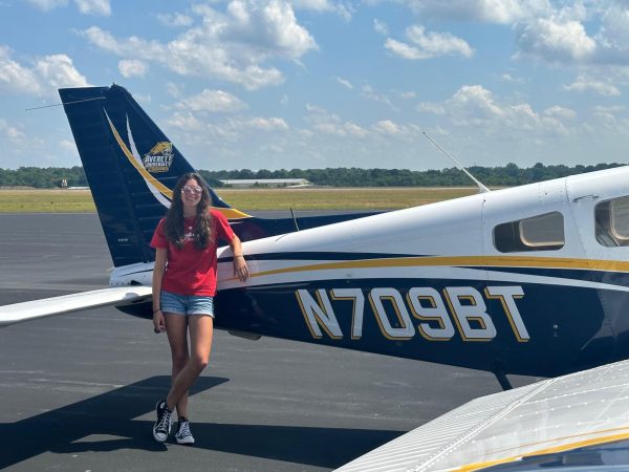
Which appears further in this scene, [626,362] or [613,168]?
[613,168]

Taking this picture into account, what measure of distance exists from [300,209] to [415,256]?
149ft

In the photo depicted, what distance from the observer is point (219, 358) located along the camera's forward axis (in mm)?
9227

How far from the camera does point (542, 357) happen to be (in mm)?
5613

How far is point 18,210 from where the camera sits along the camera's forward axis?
5741cm

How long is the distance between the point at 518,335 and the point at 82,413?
3.71 meters

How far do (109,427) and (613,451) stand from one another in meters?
4.73

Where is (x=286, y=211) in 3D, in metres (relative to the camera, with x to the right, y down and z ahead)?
(-1.59, -1.41, 47.97)

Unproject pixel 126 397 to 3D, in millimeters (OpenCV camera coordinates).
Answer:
(-1703, 1457, 7566)

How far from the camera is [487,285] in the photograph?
565 cm

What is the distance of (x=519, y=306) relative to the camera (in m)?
5.60

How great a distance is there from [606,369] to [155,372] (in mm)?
5172

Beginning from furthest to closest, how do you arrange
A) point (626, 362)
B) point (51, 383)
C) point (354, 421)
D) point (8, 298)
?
1. point (8, 298)
2. point (51, 383)
3. point (354, 421)
4. point (626, 362)

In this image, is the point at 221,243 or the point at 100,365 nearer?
the point at 221,243

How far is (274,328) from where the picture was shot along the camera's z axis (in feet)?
20.9

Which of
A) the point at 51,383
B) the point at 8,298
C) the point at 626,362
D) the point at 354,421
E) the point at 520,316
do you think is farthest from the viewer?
the point at 8,298

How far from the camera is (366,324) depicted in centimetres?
601

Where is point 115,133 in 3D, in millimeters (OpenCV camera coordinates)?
(-1833, -943, 7715)

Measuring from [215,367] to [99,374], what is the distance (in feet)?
3.87

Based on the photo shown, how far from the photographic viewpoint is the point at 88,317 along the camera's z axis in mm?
12297

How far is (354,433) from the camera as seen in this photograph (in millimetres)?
6297

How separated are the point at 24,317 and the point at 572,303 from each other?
11.8 feet

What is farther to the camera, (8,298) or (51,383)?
(8,298)
